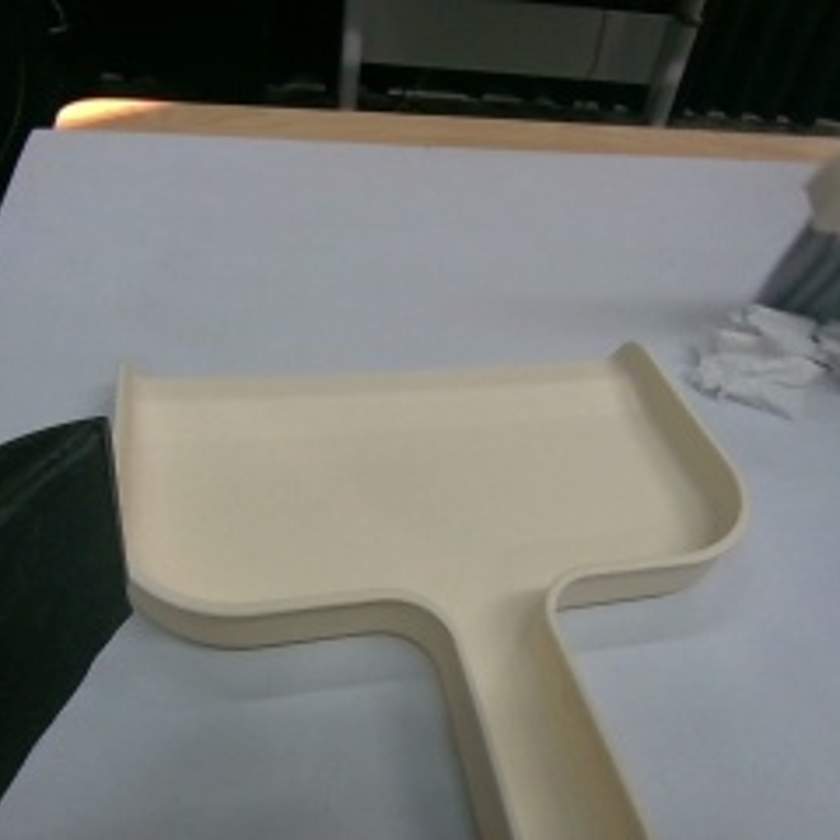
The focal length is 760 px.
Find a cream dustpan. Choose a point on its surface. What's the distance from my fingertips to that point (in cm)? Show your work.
Where the fingertips would meet: at (485, 464), depth ≈ 11.2 cm
Cream dustpan: at (435, 505), depth ≈ 21.9 cm
Forward = object depth − fingertip depth = 21.9 − 11.2 = 10.7 cm
Right of the fingertips ≈ -0.4 cm
Down from the fingertips ≈ 1.8 cm
Total distance = √(forward² + right² + down²) = √(10.7² + (-0.4)² + 1.8²) = 10.9 cm
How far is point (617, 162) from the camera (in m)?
0.431
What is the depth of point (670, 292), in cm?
33.0
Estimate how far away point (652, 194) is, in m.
0.405
